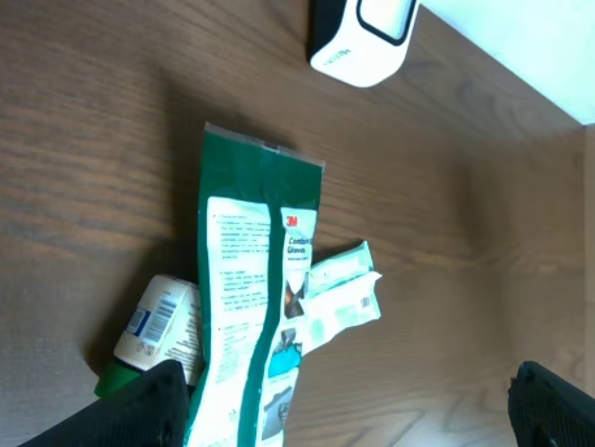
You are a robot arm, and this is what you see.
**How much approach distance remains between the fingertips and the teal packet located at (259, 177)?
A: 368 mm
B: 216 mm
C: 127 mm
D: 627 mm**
B

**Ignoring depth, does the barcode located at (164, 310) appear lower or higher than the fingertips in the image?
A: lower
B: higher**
B

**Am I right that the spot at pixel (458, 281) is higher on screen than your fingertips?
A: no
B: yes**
B

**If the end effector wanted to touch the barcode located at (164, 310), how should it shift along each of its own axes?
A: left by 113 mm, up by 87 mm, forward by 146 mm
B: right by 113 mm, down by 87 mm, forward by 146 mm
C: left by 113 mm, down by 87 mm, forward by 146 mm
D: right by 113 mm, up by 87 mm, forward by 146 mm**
C

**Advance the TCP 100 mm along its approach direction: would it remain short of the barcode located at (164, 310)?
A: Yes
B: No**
A

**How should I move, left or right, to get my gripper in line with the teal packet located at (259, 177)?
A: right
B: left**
B

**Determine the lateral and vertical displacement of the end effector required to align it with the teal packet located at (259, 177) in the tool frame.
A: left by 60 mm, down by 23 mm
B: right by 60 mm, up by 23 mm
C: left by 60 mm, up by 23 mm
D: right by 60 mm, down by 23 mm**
A

